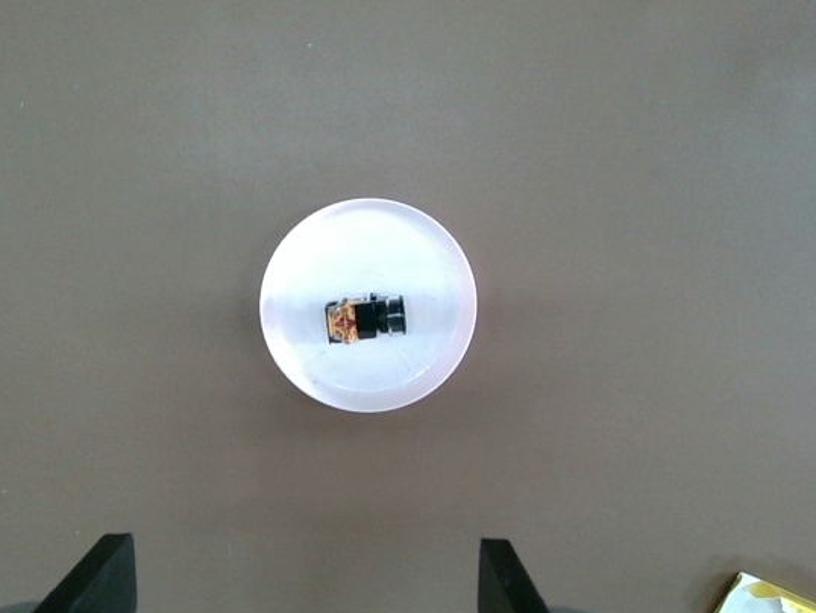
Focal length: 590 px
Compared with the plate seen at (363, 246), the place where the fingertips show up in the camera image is lower.
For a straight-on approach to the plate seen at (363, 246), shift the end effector 2.4 cm right and 9.9 cm up.
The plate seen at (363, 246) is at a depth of 50.3 cm.
